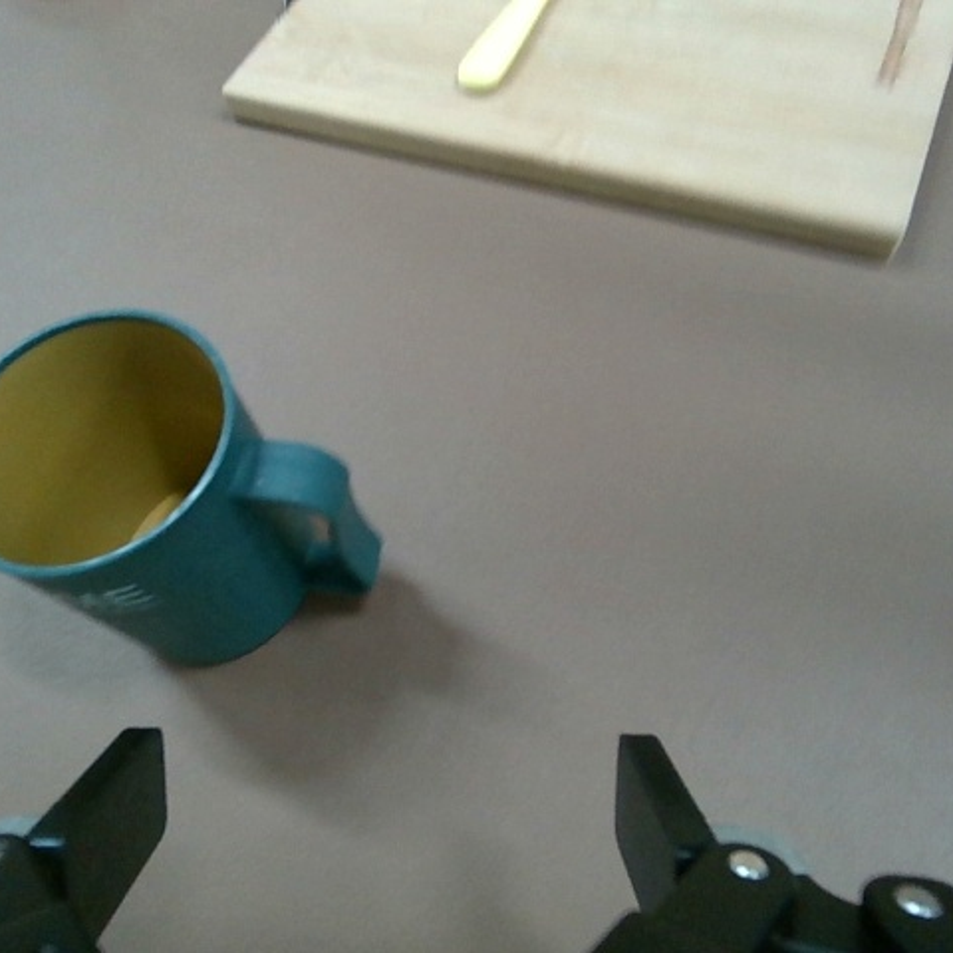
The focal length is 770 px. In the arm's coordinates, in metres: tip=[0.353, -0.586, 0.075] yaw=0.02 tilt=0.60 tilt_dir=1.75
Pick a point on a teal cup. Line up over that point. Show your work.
Teal cup: pixel (110, 475)
Where the gripper would land: (440, 814)
Gap right in the image ≈ -0.107 m
Gap up in the image ≈ 0.106 m
Image right, in the arm's axes = (cos(yaw), sin(yaw)) = (cos(0.02), sin(0.02)) = (1.000, 0.020)
Image up, in the arm's axes = (-sin(yaw), cos(yaw)) = (-0.020, 1.000)
Move = gap right × image right + gap up × image up = -0.107 × (1.000, 0.020) + 0.106 × (-0.020, 1.000) = (-0.109, 0.104) m
New position = tip + move = (0.353, -0.586) + (-0.109, 0.104) = (0.244, -0.482) m
Distance to move = √((-0.109)² + 0.104²) = 0.151 m
Already lined up (within 0.02 m)? 0.151 ≥ 0.02, so no
